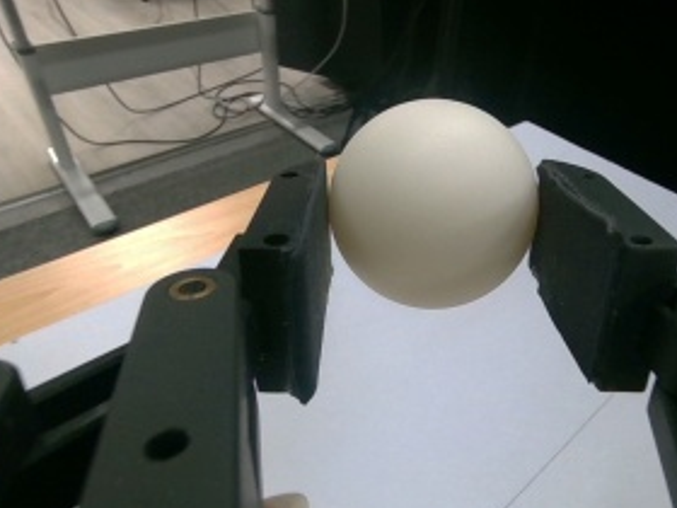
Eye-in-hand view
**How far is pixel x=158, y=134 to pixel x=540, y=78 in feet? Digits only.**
4.6

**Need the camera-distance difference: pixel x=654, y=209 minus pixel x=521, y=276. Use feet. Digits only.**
0.3

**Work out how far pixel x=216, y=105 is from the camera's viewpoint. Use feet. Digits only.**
7.4

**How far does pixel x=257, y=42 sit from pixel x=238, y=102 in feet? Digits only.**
1.1

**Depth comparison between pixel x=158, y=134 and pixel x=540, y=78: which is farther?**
pixel x=158, y=134

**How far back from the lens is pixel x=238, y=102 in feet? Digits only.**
7.4

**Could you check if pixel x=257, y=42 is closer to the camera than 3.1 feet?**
no

